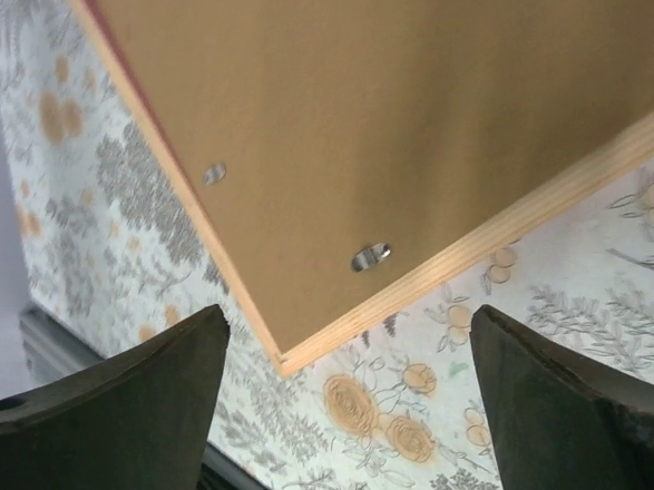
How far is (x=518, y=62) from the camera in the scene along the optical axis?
177mm

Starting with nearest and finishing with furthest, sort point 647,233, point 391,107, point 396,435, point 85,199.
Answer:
point 647,233 → point 391,107 → point 396,435 → point 85,199

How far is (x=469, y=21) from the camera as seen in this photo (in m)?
0.184

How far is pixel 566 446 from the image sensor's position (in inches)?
3.14

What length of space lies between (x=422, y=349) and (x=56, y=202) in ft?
1.312

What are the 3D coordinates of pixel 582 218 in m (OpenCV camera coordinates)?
(0.095, -0.010, 0.175)

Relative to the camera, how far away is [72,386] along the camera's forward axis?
86 mm

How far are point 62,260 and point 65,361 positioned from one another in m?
0.142

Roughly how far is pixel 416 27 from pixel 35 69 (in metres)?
0.381

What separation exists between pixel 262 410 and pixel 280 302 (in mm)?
109

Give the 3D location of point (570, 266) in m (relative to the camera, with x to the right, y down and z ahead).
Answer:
(0.094, 0.008, 0.181)

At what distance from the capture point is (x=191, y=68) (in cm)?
29.7

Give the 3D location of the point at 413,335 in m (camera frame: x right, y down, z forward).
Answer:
(0.043, 0.045, 0.237)

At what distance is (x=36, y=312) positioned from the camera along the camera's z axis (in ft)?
1.972

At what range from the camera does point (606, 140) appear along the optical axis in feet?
0.535

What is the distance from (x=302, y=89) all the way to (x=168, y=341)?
0.170 m

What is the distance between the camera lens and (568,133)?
0.171 m

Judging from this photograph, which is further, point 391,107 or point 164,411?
point 391,107

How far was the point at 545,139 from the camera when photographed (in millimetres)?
176

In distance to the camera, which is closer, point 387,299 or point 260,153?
point 387,299

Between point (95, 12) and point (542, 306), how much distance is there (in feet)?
1.075

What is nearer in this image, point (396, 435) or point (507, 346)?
point (507, 346)

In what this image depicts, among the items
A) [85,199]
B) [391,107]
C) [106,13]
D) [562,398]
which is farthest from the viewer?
[85,199]
